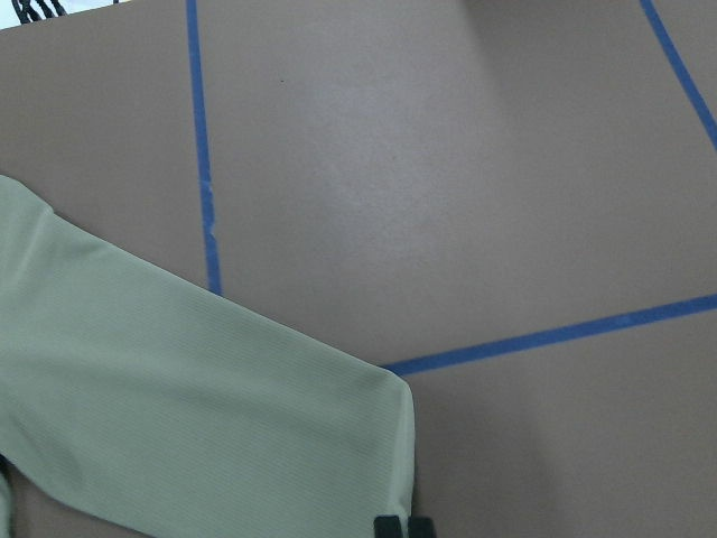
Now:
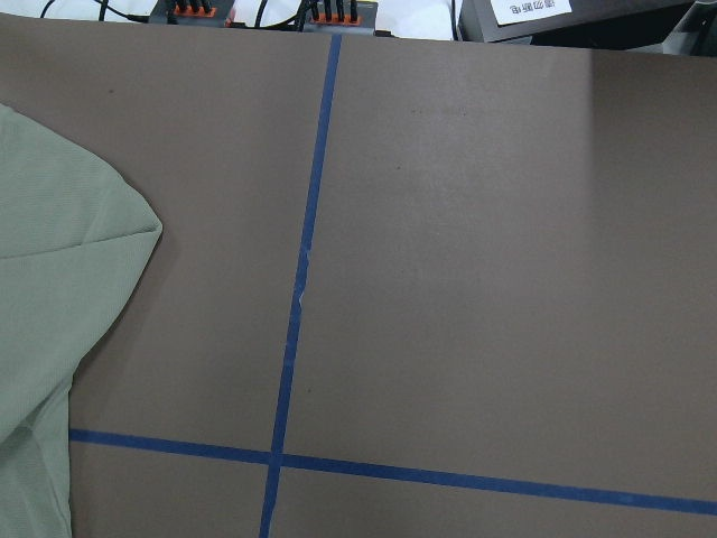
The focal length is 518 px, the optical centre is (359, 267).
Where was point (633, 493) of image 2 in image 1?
[628, 312]
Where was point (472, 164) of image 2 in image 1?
[355, 56]
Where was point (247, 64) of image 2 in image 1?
[105, 35]
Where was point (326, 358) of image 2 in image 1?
[255, 280]
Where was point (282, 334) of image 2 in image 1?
[201, 272]
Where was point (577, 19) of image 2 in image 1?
out of view
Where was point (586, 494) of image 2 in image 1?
[579, 329]
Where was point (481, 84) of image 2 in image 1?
out of view
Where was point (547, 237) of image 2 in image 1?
[451, 97]
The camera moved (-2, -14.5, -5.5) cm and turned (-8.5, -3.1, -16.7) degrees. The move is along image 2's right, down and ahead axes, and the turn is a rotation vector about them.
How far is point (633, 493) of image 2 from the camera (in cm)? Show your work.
Same point in image 1: (628, 312)
Lens distortion: small
With the camera's turn undone = (628, 312) rotated by (8.5, 3.1, 16.7) degrees = (647, 317)
Disparity in y = 317 − 493 = -176 px
Pixels from centre = 317 − 267 = 50 px
Depth = (focal length × move down − pixels from centre × move ahead) ÷ disparity = (518 × (-14.5) − 50 × (-5.5)) ÷ (-176) = (-7511 − (-275)) ÷ (-176) = -7236 ÷ (-176) = 41.1 cm
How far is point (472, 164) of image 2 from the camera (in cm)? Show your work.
Same point in image 1: (355, 56)
Lens distortion: small
With the camera's turn undone = (355, 56) rotated by (8.5, 3.1, 16.7) degrees = (461, -27)
Disparity in y = -27 − 164 = -191 px
Pixels from centre = -27 − 267 = -294 px
Depth = (focal length × move down − pixels from centre × move ahead) ÷ disparity = (518 × (-14.5) − (-294) × (-5.5)) ÷ (-191) = (-7511 − 1617) ÷ (-191) = -9128 ÷ (-191) = 47.8 cm
